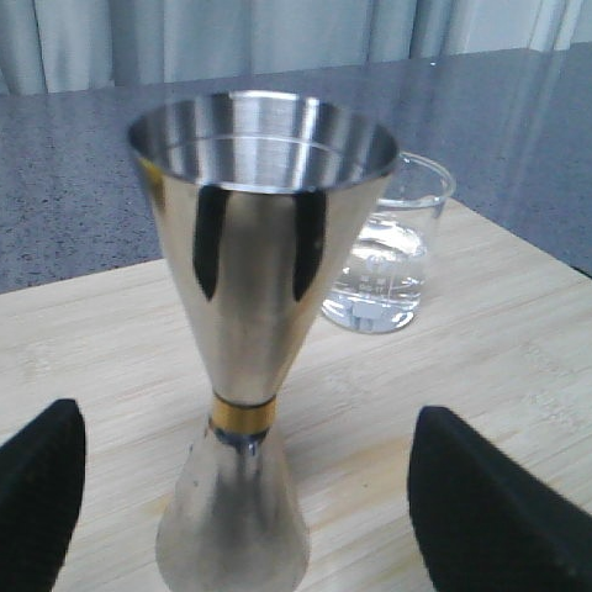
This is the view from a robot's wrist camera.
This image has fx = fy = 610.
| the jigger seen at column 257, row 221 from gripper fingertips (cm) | 5 |
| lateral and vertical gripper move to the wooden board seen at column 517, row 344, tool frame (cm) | 11 to the right, 4 down |
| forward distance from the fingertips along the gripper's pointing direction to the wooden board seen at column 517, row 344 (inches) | 5 |
